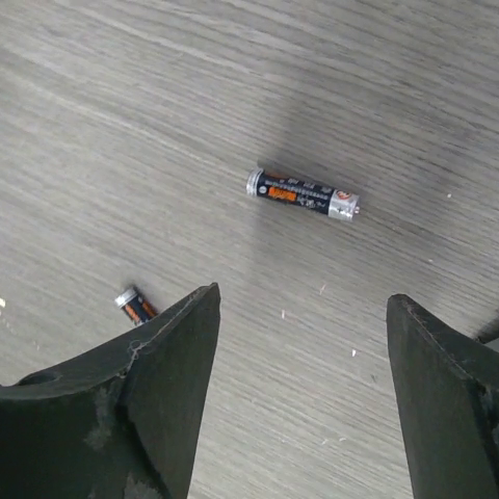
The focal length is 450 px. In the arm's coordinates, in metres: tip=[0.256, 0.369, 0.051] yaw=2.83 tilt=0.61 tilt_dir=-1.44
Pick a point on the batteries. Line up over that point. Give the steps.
Batteries: pixel (303, 193)
Spot straight below the gripper: (328, 264)
Gap right in the image ≈ -0.008 m
Gap up in the image ≈ 0.030 m
Image right, in the arm's axes = (cos(yaw), sin(yaw)) = (cos(2.83), sin(2.83)) = (-0.952, 0.307)
Image up, in the arm's axes = (-sin(yaw), cos(yaw)) = (-0.307, -0.952)
Move = gap right · image right + gap up · image up = -0.008 · (-0.952, 0.307) + 0.030 · (-0.307, -0.952) = (-0.002, -0.031) m
New position = tip + move = (0.256, 0.369) + (-0.002, -0.031) = (0.254, 0.338) m
Distance to move = √((-0.002)² + (-0.031)²) = 0.031 m
Lined up already (within 0.02 m)? 0.031 ≥ 0.02, so no
